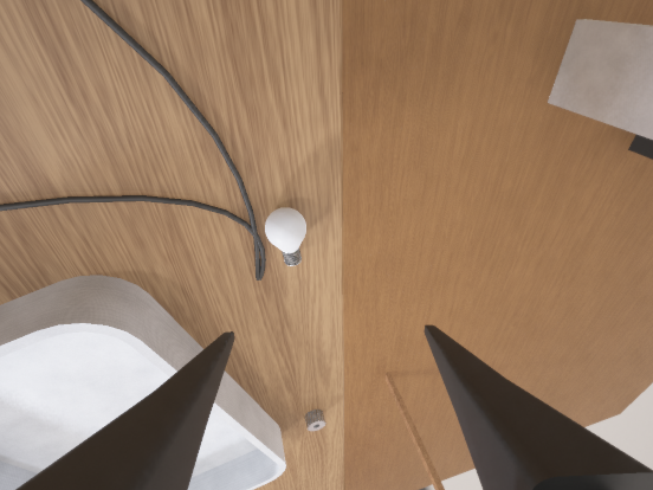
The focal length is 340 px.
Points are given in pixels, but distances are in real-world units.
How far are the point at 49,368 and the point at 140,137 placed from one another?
0.18m

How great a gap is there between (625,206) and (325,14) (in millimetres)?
2299

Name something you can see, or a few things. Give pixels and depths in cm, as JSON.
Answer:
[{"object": "gear", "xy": [315, 419], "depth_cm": 37.1}, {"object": "tray", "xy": [63, 395], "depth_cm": 25.9}, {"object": "bulb", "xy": [286, 233], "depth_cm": 20.0}]

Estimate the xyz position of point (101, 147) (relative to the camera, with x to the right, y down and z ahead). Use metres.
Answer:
(-0.110, -0.048, 0.170)

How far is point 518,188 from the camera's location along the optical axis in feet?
4.93

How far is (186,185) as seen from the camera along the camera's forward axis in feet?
0.63

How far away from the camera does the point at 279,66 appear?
0.17m

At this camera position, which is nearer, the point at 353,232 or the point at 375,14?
the point at 375,14

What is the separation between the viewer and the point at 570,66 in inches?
45.63

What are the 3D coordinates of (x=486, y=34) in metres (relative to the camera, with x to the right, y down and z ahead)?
(0.509, -0.664, 1.068)

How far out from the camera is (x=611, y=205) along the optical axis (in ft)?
5.75

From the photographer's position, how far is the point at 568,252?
1.91 metres

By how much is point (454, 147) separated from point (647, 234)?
1.68 meters

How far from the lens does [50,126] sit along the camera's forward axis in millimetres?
160

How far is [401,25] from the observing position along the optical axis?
0.99 m

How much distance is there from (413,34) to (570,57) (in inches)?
23.55
